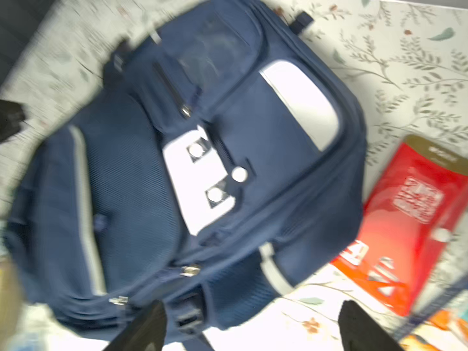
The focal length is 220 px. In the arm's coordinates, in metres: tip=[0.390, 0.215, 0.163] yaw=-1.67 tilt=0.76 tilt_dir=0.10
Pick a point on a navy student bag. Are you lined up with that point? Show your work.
Navy student bag: pixel (189, 199)
Spot straight below the gripper: (272, 283)
Offset right in the picture ≈ -0.091 m
Offset up in the picture ≈ 0.077 m
Picture right, in the arm's axes = (cos(yaw), sin(yaw)) = (cos(-1.67), sin(-1.67)) = (-0.099, -0.995)
Picture up, in the arm's axes = (-sin(yaw), cos(yaw)) = (0.995, -0.099)
Move = offset right · picture right + offset up · picture up = -0.091 · (-0.099, -0.995) + 0.077 · (0.995, -0.099) = (0.086, 0.083) m
New position = tip + move = (0.390, 0.215) + (0.086, 0.083) = (0.476, 0.298) m
Length of the move = √(0.086² + 0.083²) = 0.120 m
Lined up (within 0.02 m)? 0.120 ≥ 0.02, so no
